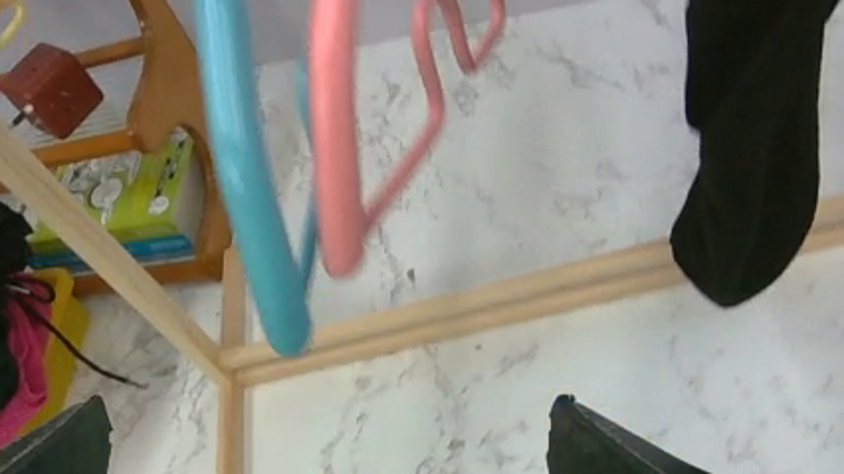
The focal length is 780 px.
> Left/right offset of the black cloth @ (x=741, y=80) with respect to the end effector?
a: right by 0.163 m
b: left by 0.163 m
a
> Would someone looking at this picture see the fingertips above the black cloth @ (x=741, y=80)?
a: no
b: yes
a
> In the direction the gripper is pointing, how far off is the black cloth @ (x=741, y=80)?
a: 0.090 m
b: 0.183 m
b
